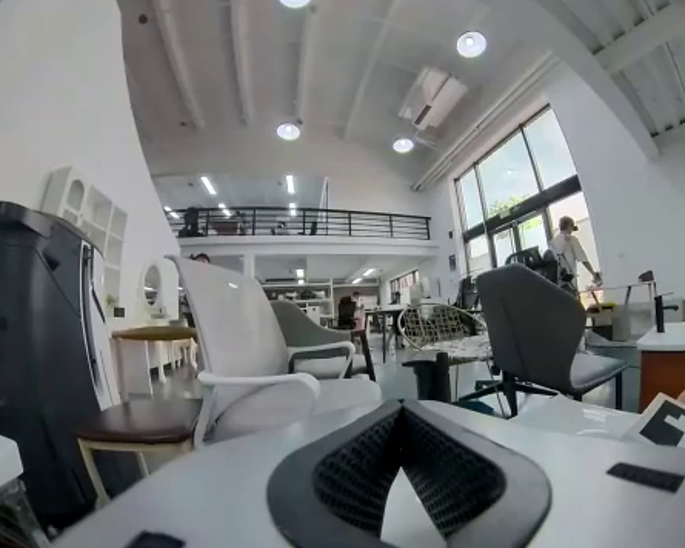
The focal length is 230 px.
Point <365, 250> sits 5.60 m from the camera.
Measured from the camera, the farther of point <537, 242> and point <227, 228> is point <227, 228>.
Measured from the camera, point <210, 160> is 4.84 m away.
